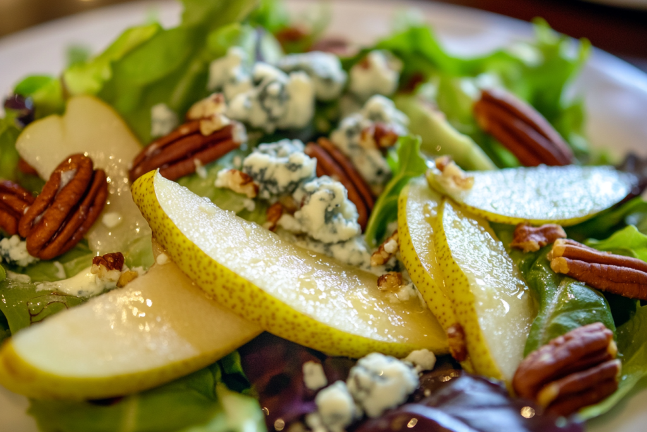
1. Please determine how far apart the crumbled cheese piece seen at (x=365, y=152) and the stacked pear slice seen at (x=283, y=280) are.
5.8 cm.
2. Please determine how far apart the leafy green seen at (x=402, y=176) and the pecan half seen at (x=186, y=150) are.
6.3 cm.
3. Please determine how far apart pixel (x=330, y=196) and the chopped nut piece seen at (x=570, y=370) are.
7.0 cm.
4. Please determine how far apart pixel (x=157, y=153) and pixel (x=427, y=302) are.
8.6 cm.
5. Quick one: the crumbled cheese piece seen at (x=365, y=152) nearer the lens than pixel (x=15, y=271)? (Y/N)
N.
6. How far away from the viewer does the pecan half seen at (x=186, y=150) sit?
17.4 cm.
